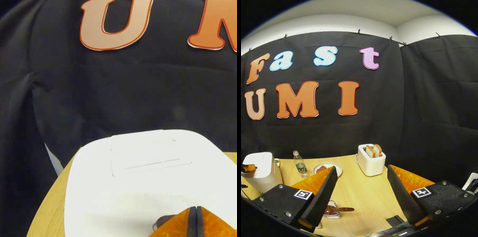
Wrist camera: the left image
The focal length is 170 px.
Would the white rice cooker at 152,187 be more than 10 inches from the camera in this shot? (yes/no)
No

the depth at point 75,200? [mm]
About 187 millimeters.

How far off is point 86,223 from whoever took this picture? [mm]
Roughly 153 millimeters from the viewpoint.

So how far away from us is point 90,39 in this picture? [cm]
About 59 centimeters.

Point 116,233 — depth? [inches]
Around 5 inches.

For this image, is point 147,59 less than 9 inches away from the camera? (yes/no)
No

